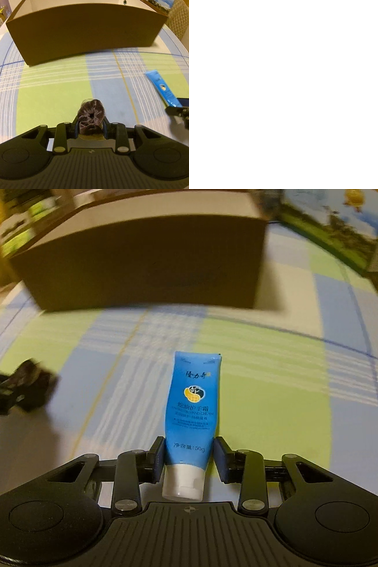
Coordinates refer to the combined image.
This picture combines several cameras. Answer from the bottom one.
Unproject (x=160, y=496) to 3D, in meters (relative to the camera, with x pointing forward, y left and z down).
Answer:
(0.136, 0.020, 0.083)

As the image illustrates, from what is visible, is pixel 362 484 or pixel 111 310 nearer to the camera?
pixel 362 484

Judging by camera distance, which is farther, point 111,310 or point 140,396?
point 111,310

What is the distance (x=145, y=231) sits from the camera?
0.568ft

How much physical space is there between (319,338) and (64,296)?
1.125 ft

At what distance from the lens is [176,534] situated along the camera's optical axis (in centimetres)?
4.5

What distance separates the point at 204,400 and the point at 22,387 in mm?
186

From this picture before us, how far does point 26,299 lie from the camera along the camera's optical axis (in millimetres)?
341

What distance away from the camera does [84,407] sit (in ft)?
0.662

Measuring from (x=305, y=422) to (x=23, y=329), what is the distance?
425mm

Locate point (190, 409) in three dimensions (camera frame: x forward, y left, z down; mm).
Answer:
(156, -2, 22)

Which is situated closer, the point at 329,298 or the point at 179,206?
the point at 329,298

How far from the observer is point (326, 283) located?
0.291 metres

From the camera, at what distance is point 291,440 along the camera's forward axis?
170 millimetres

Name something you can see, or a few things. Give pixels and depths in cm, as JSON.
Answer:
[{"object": "blue hand-cream tube", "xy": [193, 410], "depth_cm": 15.6}]

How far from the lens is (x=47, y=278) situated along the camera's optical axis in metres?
0.228

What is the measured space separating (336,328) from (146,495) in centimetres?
29.2

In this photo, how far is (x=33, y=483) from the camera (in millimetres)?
55
